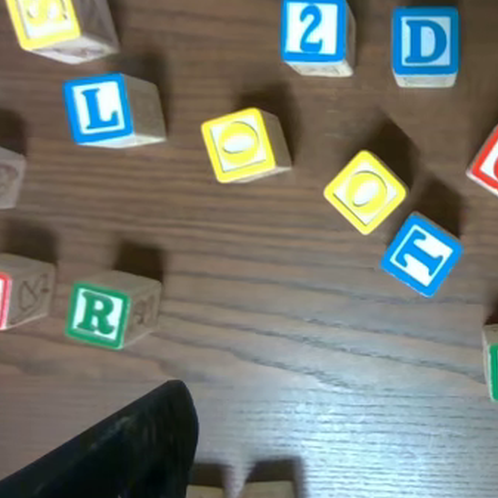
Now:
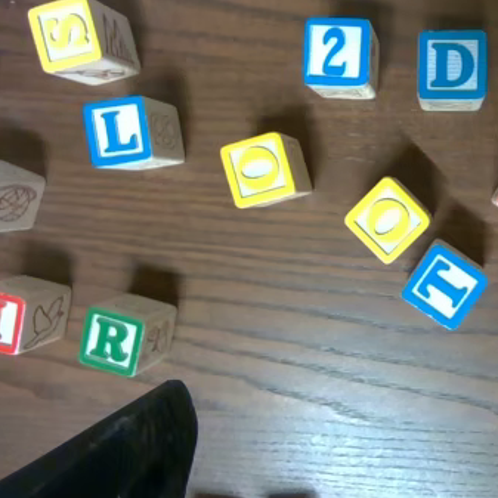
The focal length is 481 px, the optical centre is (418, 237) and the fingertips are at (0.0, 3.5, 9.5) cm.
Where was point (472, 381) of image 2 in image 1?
[449, 348]
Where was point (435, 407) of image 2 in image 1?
[414, 373]
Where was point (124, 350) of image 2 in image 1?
[111, 323]
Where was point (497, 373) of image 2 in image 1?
[473, 339]
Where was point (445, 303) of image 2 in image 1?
[422, 271]
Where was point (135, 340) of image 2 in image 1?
[122, 313]
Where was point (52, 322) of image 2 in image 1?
[37, 299]
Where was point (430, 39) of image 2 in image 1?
[404, 16]
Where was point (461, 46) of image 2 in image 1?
[434, 23]
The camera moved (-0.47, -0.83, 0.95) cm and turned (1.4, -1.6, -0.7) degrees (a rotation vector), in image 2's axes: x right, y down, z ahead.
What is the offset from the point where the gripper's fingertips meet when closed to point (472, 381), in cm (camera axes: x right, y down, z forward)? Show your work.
In image 1: (449, 348)
Lens distortion: small
Corrected for the turn = (449, 348) rotated by (-1.4, 1.6, 0.7) degrees = (461, 361)
Shift in y = 361 − 381 = -20 px
Pixels from centre = 361 − 237 = 124 px
Depth = (focal length × move down − pixels from centre × move ahead) ÷ shift = (481 × (-0.83) − 124 × 0.95) ÷ (-20) = (-399.23 − 117.8) ÷ (-20) = -517.03 ÷ (-20) = 25.9 cm
Right of the camera = (x − centre x) × depth ÷ focal length = (472 − 418) × 25.9 ÷ 481 = 2.9 cm
Down from the camera = (y − centre y) × depth ÷ focal length = (381 − 237) × 25.9 ÷ 481 = 7.8 cm
From the fingertips = (right, down, depth) − fingertips = (2.9, 7.8, 25.9) − (0.0, 3.5, 9.5) = (2.9, 4.3, 16.4) cm
If I closed now, would that point be between the fingertips? no
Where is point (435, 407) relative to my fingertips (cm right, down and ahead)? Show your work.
In image 1: (414, 373)
Lens distortion: small
Corrected for the turn = (414, 373) rotated by (-1.4, 1.6, 0.7) degrees = (426, 386)
Shift in y = 386 − 407 = -21 px
Pixels from centre = 386 − 237 = 149 px
Depth = (focal length × move down − pixels from centre × move ahead) ÷ shift = (481 × (-0.83) − 149 × 0.95) ÷ (-21) = (-399.23 − 141.55) ÷ (-21) = -540.78 ÷ (-21) = 25.8 cm
Right of the camera = (x − centre x) × depth ÷ focal length = (435 − 418) × 25.8 ÷ 481 = 0.9 cm
Down from the camera = (y − centre y) × depth ÷ focal length = (407 − 237) × 25.8 ÷ 481 = 9.1 cm
From the fingertips = (right, down, depth) − fingertips = (0.9, 9.1, 25.8) − (0.0, 3.5, 9.5) = (0.9, 5.6, 16.3) cm
If I closed now, would that point be between the fingertips? no
